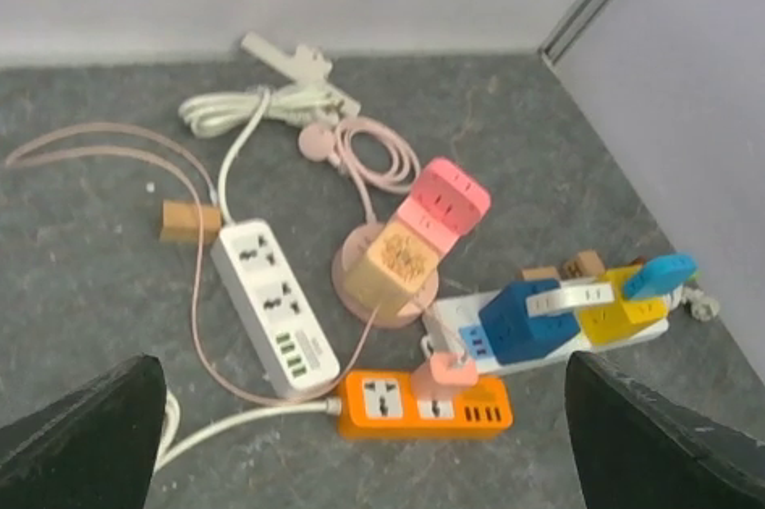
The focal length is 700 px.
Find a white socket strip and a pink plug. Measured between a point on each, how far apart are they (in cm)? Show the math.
White socket strip: at (270, 302), depth ≈ 58.6 cm
Pink plug: at (447, 375), depth ≈ 56.9 cm
Difference in the image plane ≈ 15.7 cm
Depth difference = 58.6 - 56.9 = 1.7 cm
Straight-line distance = sqrt(difference in the image plane^2 + depth difference^2) = sqrt(15.7^2 + 1.7^2) = 15.8 cm
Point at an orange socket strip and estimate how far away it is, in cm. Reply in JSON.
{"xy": [385, 412], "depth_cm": 57.8}
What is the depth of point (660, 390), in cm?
77.3
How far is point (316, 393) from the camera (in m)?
0.581
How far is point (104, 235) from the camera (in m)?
0.587
